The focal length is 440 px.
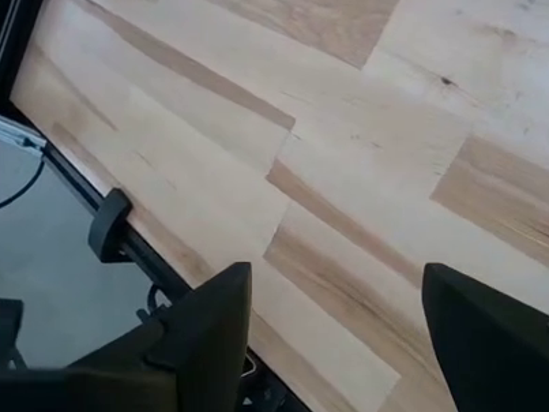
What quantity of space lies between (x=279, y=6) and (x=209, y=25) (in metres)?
0.07

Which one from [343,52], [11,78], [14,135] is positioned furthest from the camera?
[11,78]

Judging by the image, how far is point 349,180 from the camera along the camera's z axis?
256 mm

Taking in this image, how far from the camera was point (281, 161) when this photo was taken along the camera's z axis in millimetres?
286

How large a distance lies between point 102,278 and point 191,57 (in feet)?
5.80

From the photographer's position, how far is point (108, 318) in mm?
1874

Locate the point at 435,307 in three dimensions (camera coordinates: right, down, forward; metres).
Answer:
(0.035, 0.022, 0.095)

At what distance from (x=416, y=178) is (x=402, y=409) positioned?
0.400 feet

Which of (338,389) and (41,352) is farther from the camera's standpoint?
(41,352)

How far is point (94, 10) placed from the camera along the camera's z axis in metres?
0.43

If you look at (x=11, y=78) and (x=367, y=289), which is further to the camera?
(x=11, y=78)

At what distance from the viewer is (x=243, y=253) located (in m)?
0.30

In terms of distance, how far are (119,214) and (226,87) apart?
0.14m

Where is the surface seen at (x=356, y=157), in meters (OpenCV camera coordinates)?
(0.048, -0.028, 0.255)

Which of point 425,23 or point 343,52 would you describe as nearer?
point 425,23

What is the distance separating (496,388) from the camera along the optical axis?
0.235 feet

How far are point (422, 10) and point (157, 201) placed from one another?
0.23 metres

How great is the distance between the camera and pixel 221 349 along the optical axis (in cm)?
7.9

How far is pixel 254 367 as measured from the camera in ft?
0.88

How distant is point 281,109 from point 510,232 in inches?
6.18

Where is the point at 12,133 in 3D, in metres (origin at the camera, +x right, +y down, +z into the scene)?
(-0.265, -0.074, 0.458)

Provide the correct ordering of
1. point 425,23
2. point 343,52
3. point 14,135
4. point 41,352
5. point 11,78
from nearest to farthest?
point 425,23 → point 343,52 → point 14,135 → point 11,78 → point 41,352

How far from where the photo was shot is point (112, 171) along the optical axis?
39.3cm
